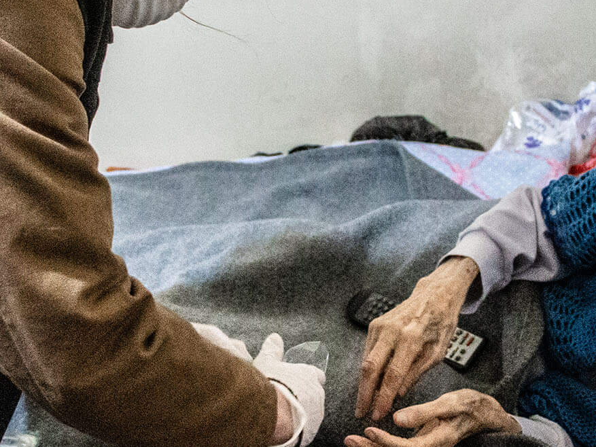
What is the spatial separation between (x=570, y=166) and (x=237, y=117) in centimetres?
90

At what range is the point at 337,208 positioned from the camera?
1.91 meters

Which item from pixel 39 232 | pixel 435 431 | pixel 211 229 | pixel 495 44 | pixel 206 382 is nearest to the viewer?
pixel 39 232

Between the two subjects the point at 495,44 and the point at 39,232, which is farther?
the point at 495,44

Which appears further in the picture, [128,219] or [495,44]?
[495,44]

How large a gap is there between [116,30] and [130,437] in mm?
1751

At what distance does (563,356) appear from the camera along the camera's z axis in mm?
1558

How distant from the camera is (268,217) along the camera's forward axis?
1.90 metres

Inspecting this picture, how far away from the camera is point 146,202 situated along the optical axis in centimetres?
197

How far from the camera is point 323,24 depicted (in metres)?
2.41

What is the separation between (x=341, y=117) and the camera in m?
2.53

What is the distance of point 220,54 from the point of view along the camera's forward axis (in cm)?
247

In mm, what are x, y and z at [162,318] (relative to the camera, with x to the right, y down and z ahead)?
(-121, 84, 877)

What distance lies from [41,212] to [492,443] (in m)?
0.88

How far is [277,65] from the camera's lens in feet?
8.10

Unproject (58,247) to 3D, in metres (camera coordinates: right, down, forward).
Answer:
(-0.18, 0.02, 0.75)

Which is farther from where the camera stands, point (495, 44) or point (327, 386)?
point (495, 44)

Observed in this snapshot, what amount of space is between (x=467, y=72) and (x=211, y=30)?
660mm

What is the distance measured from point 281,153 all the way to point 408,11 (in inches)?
18.7

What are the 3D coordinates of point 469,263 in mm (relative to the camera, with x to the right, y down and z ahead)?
(265, 61, 1498)

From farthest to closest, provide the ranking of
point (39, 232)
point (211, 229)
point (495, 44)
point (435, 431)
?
point (495, 44), point (211, 229), point (435, 431), point (39, 232)

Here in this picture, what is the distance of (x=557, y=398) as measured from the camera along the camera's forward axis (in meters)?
1.52

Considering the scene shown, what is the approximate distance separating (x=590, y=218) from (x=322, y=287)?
0.45 meters
